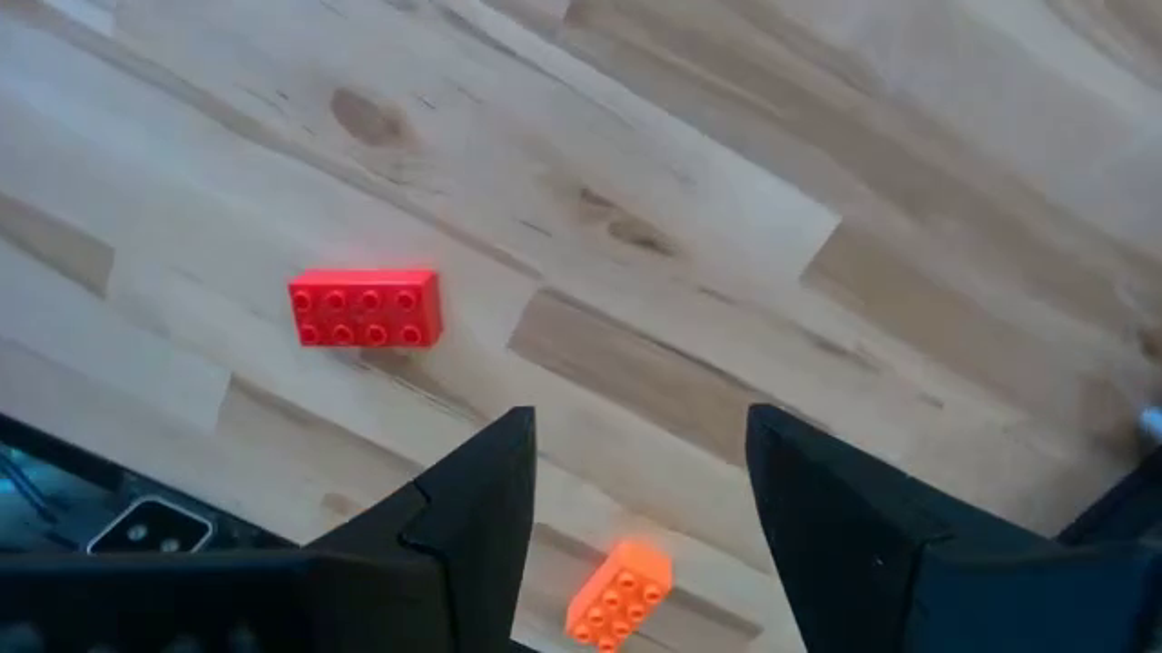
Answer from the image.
Suppose the camera were aimed squarely at the orange block at [623, 592]. Which way, left or right, should it pan to center the red studded block at [360, 307]?

Left

If the image is revealed gradually from the bottom up, which of the red studded block at [360, 307] or the orange block at [623, 592] appears last?

The red studded block

